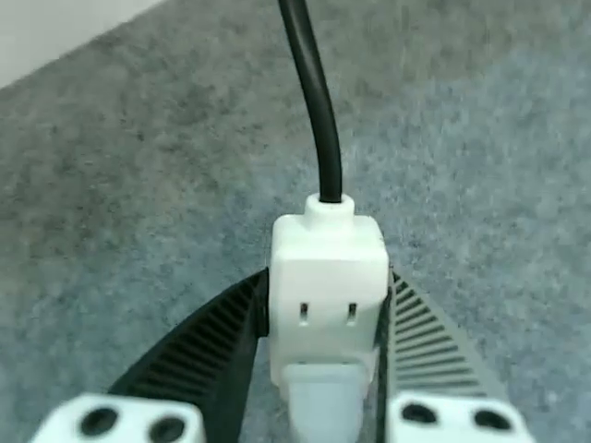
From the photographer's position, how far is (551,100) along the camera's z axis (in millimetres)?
154

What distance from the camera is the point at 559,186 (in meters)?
0.145

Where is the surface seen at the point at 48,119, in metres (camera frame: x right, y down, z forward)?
(-0.126, -0.052, 0.213)

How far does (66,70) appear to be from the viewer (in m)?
0.219

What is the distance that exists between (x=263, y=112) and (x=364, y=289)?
0.105 metres

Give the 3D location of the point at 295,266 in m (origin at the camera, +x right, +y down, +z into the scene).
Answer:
(0.000, 0.011, 0.105)

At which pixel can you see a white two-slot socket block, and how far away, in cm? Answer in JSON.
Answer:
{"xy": [328, 268], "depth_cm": 10.5}

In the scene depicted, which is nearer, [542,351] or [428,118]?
[542,351]

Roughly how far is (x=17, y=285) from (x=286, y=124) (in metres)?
0.143

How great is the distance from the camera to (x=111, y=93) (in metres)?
0.207

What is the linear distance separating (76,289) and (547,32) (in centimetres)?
22.0

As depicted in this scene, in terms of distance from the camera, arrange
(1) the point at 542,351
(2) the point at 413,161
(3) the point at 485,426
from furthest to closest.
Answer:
1. (2) the point at 413,161
2. (1) the point at 542,351
3. (3) the point at 485,426

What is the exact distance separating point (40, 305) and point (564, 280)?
0.208m

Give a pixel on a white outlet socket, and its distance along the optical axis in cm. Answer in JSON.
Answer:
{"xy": [328, 244], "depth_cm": 10.8}

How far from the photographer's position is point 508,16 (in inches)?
6.55

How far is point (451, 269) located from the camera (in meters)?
0.147

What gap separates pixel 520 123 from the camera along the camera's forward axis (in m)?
0.154

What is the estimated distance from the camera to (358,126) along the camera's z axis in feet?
0.558

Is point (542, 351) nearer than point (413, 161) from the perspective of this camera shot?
Yes
